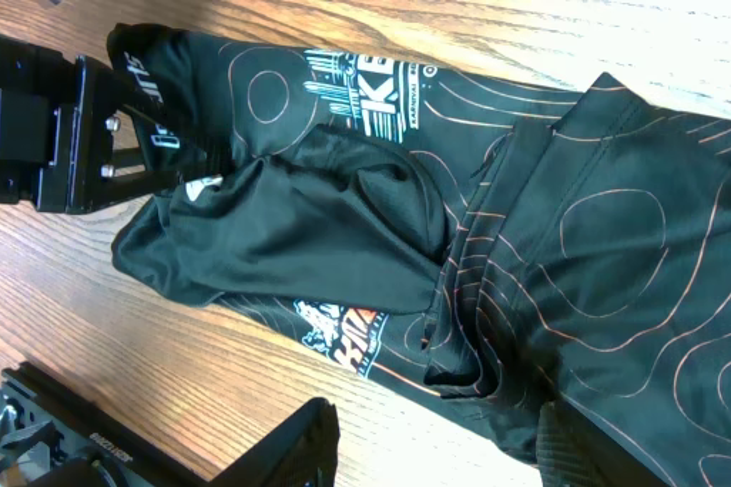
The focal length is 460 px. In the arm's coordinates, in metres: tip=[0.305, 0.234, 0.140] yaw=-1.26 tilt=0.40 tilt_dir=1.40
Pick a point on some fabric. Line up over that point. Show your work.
Fabric: pixel (613, 255)
Spot straight below the gripper: (539, 262)
Offset right in the picture ≈ 0.033 m
Offset up in the picture ≈ 0.006 m
Picture right, in the arm's axes = (cos(yaw), sin(yaw)) = (cos(-1.26), sin(-1.26)) = (0.306, -0.952)
Picture up, in the arm's axes = (-sin(yaw), cos(yaw)) = (0.952, 0.306)
Move = offset right * picture right + offset up * picture up = 0.033 * (0.306, -0.952) + 0.006 * (0.952, 0.306) = (0.016, -0.030) m
Goal = tip + move = (0.305, 0.234) + (0.016, -0.030) = (0.321, 0.204) m
Distance to move = sqrt(0.016^2 + (-0.030)^2) = 0.034 m
Lined up to begin with (within 0.02 m)? 0.034 >= 0.02, so no
